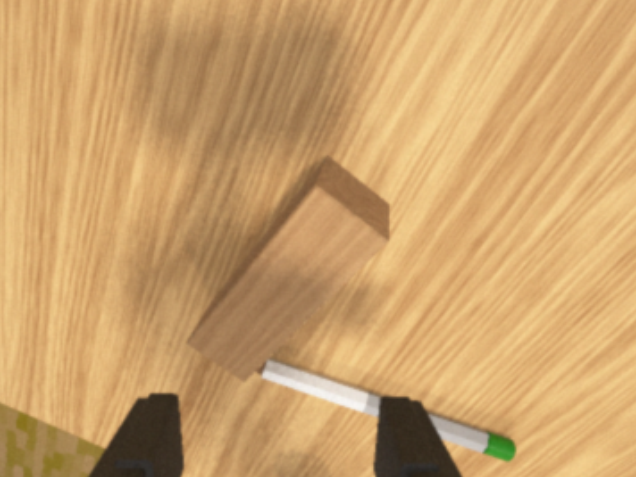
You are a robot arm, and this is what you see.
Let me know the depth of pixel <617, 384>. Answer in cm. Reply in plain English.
From where the picture was taken, pixel <617, 384> is about 19.9 cm away.

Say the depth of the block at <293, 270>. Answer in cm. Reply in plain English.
Relative to the camera, the block at <293, 270> sits at a depth of 15.6 cm.

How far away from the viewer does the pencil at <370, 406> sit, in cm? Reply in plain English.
From where the picture was taken, the pencil at <370, 406> is about 21.2 cm away.

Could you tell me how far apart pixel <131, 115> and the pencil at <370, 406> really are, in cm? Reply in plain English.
distance from pixel <131, 115> to the pencil at <370, 406> is roughly 16.7 cm

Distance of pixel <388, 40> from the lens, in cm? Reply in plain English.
Relative to the camera, pixel <388, 40> sits at a depth of 15.1 cm.

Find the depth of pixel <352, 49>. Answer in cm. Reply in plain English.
Pixel <352, 49> lies at roughly 15.4 cm from the camera.

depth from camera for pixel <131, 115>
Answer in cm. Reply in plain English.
From where the picture was taken, pixel <131, 115> is about 17.4 cm away.

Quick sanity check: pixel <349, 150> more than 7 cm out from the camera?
yes

